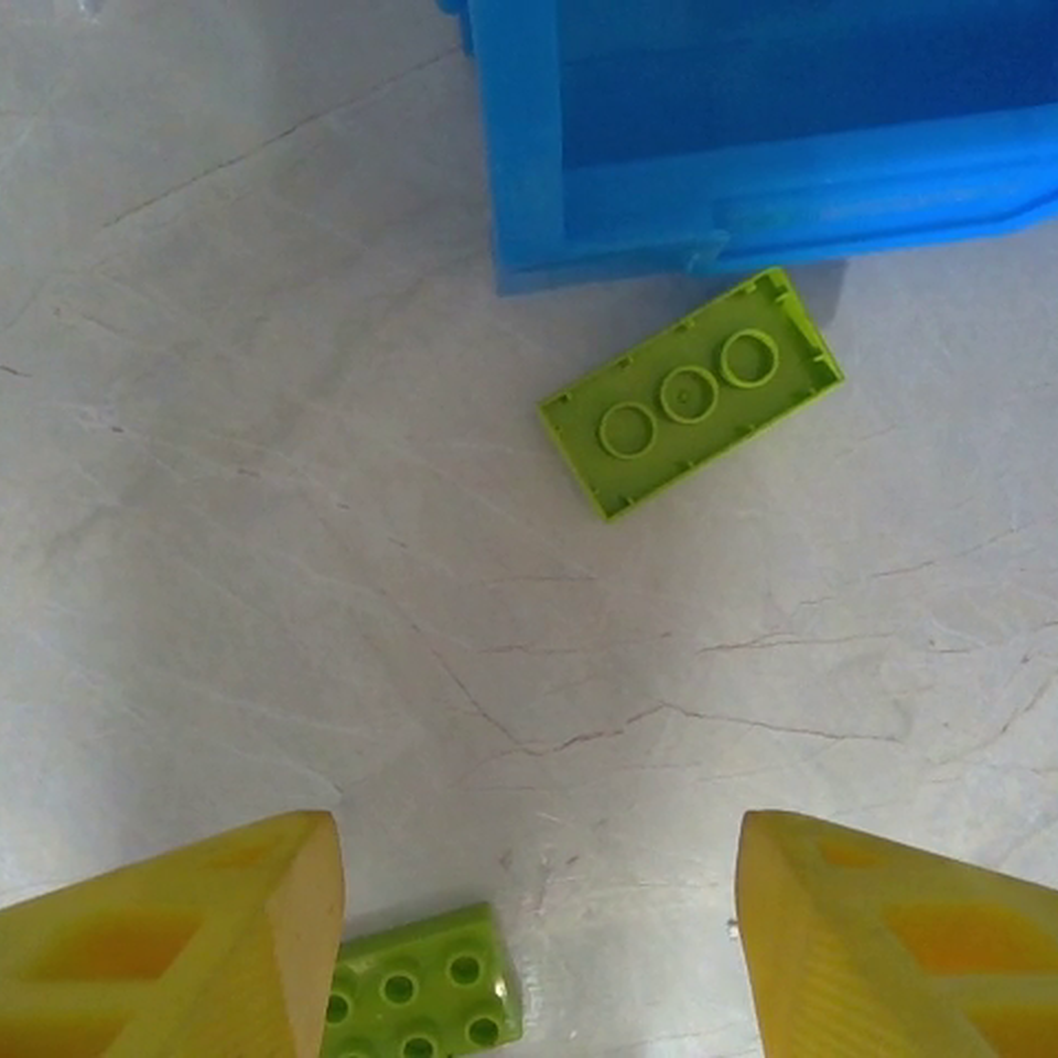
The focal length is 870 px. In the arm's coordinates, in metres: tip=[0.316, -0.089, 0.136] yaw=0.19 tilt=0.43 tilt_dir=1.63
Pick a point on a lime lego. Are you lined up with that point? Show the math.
Lime lego: pixel (691, 393)
Spot straight below the gripper: (507, 665)
Error right in the image ≈ 0.042 m
Error up in the image ≈ 0.065 m
Image right, in the arm's axes = (cos(yaw), sin(yaw)) = (cos(0.19), sin(0.19)) = (0.982, 0.189)
Image up, in the arm's axes = (-sin(yaw), cos(yaw)) = (-0.189, 0.982)
Move = error right * image right + error up * image up = 0.042 * (0.982, 0.189) + 0.065 * (-0.189, 0.982) = (0.029, 0.072) m
Goal = tip + move = (0.316, -0.089) + (0.029, 0.072) = (0.345, -0.017) m
Distance to move = sqrt(0.029^2 + 0.072^2) = 0.078 m
Lined up (within 0.02 m)? 0.078 >= 0.02, so no
